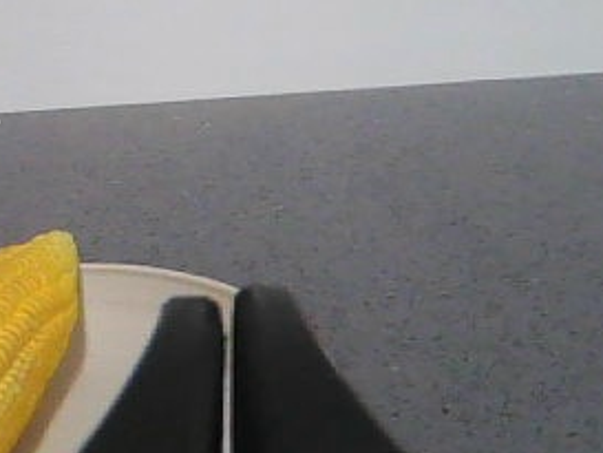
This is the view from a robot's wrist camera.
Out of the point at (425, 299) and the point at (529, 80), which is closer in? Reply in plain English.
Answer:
Pretty sure it's the point at (425, 299).
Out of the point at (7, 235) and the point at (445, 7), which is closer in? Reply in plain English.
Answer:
Pretty sure it's the point at (7, 235).
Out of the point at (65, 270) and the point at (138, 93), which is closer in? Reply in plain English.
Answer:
Pretty sure it's the point at (65, 270).
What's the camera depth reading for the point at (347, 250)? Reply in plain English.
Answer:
The point at (347, 250) sits about 463 millimeters away.
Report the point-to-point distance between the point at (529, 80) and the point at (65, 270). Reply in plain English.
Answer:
The distance is about 396 millimeters.
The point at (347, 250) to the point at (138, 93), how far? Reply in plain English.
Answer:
Roughly 255 millimeters in a straight line.
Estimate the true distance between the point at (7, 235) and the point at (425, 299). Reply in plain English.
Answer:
Close to 192 millimeters.
